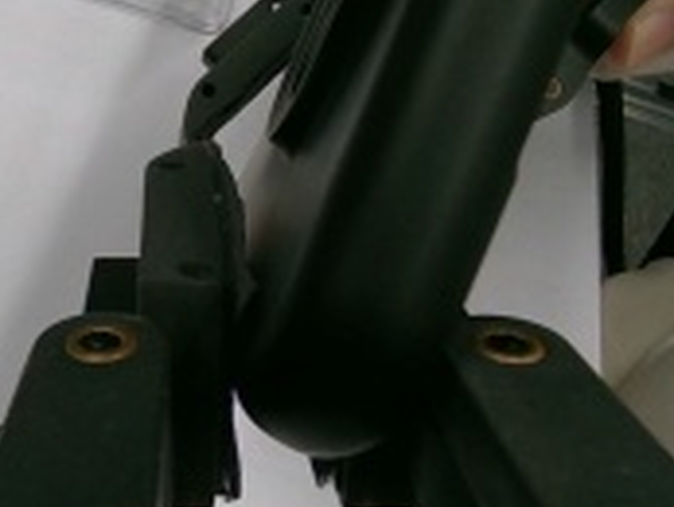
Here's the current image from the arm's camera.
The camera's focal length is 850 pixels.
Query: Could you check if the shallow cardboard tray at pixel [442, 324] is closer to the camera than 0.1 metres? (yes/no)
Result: This photo doesn't show any shallow cardboard tray.
